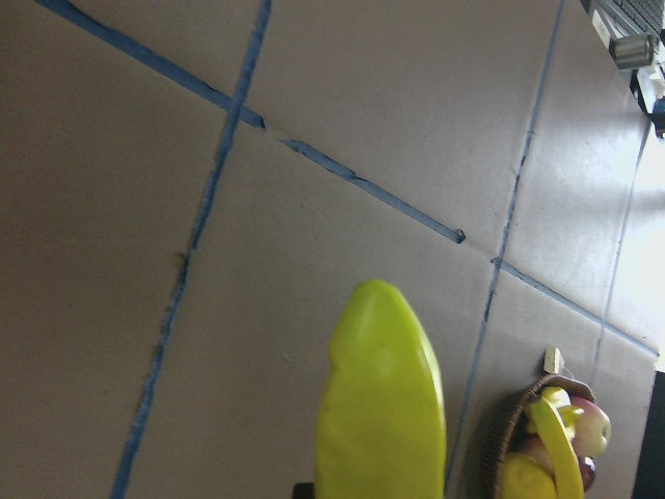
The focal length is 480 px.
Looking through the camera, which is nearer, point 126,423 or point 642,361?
point 126,423

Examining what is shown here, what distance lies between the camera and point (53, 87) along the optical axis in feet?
0.877

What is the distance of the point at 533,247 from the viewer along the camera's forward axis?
0.665m

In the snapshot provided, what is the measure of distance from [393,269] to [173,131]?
248 millimetres

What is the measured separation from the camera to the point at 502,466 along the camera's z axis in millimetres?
579

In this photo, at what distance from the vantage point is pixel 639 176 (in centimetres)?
92.3

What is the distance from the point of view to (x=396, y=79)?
449 millimetres

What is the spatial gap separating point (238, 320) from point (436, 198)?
25.6 cm

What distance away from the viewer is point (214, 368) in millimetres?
354

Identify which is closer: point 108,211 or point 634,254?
point 108,211

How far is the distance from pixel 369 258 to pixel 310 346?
9.9cm

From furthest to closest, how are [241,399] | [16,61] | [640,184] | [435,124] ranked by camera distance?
[640,184]
[435,124]
[241,399]
[16,61]

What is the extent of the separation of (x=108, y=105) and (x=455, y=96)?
1.162ft

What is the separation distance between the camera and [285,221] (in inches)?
15.03

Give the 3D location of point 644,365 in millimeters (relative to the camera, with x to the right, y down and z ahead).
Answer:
(692, 252, 1070)

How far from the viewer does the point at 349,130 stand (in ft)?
1.367

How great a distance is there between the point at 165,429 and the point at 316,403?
137 millimetres

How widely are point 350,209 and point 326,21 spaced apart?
15.4cm

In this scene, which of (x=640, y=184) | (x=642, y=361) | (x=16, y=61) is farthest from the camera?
(x=642, y=361)

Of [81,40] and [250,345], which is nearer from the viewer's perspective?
[81,40]

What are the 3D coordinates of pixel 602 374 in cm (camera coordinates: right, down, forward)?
(49.9, 22.7, 89.5)

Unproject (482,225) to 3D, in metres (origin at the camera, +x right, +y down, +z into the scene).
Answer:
(0.177, -0.032, 0.573)

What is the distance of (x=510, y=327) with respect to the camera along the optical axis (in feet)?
2.111
